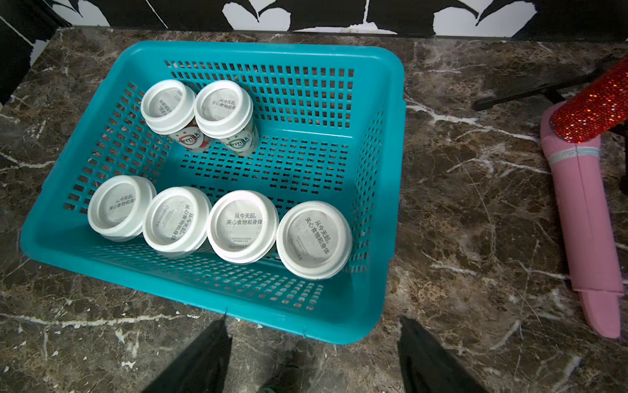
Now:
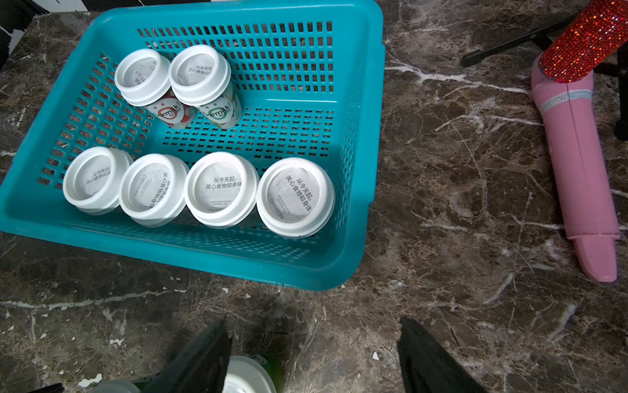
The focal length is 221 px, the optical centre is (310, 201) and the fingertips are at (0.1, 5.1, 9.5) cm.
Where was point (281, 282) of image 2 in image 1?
[303, 333]
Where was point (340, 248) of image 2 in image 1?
[361, 301]
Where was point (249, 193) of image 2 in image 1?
[269, 232]
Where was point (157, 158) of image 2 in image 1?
[181, 191]
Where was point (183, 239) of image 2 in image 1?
[204, 274]
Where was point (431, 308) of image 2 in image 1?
[439, 350]
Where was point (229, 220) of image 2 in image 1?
[249, 258]
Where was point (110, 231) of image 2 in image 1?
[131, 264]
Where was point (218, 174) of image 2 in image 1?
[239, 210]
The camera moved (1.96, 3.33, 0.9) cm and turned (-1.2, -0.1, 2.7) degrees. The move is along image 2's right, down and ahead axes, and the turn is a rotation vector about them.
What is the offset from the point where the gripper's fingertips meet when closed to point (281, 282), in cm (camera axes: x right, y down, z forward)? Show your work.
Same point in image 1: (303, 333)
Lens distortion: small, but non-square pixels can throw off triangulation
Depth ≈ 15.2 cm
Right of the camera ≈ -2.0 cm
Down from the camera ≈ 5.2 cm
Offset = (right, down, depth) - fingertips = (-2.0, 5.2, 15.2) - (0.1, 5.1, 9.5) = (-2.1, 0.1, 5.7) cm
Would the fingertips close on that exact spot? no
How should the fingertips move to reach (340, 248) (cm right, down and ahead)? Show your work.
Same point in image 1: (361, 301)
Lens distortion: small, but non-square pixels can throw off triangulation
Depth ≈ 15.8 cm
Right of the camera ≈ 2.2 cm
Down from the camera ≈ 3.1 cm
Offset = (right, down, depth) - fingertips = (2.2, 3.1, 15.8) - (0.1, 5.1, 9.5) = (2.1, -2.0, 6.3) cm
Would the fingertips close on that exact spot? no
